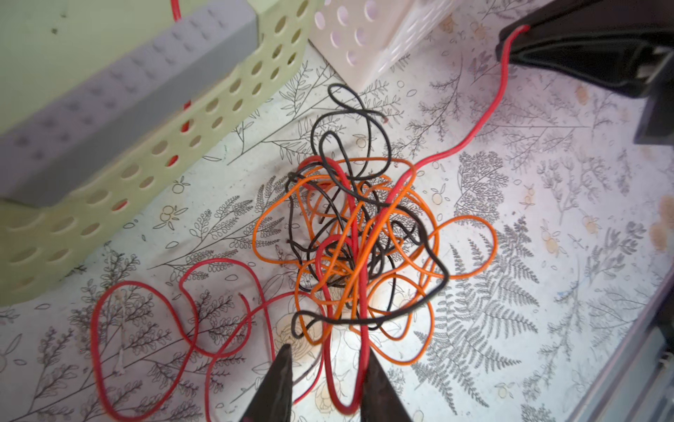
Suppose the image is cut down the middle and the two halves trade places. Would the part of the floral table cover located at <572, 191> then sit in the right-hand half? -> no
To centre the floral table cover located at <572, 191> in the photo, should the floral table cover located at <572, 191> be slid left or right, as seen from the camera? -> left
